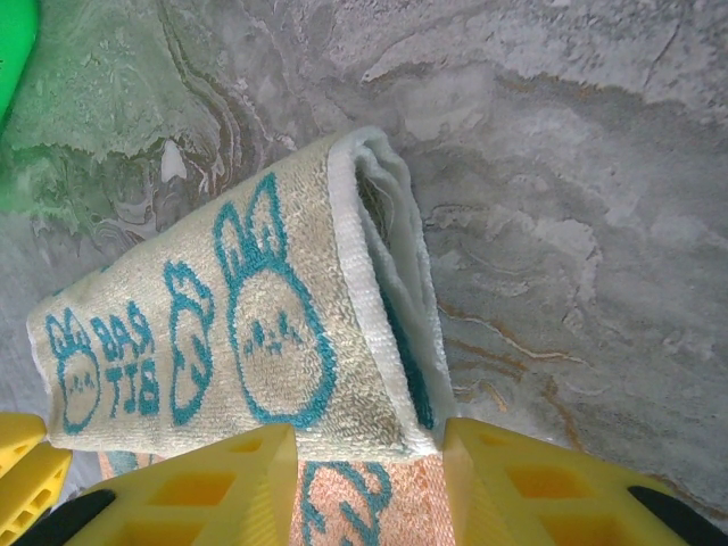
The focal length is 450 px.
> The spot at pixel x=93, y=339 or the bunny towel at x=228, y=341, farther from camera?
I think the spot at pixel x=93, y=339.
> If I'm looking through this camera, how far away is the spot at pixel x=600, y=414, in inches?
4 inches from the camera.
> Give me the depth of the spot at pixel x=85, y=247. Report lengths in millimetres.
268 millimetres.
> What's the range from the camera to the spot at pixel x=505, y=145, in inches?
The spot at pixel x=505, y=145 sits about 4 inches away.
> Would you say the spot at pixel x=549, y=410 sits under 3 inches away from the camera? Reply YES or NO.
NO
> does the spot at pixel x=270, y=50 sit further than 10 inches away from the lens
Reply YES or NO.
NO
